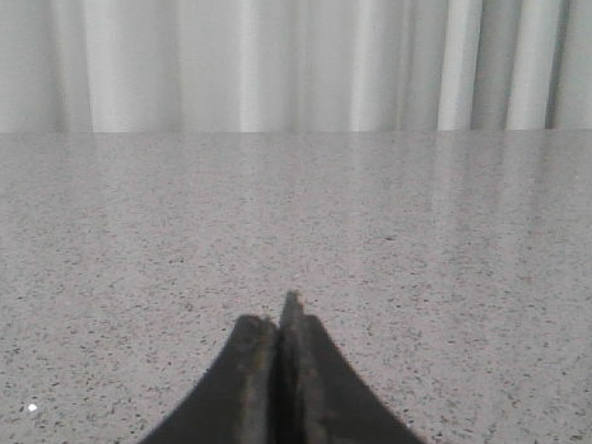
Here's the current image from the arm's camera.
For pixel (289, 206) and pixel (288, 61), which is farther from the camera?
pixel (288, 61)
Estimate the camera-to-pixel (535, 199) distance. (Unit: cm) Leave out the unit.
51.1
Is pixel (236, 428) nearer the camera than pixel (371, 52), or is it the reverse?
pixel (236, 428)
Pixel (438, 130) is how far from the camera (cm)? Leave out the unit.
76.1
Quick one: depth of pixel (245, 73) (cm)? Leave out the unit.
71.2
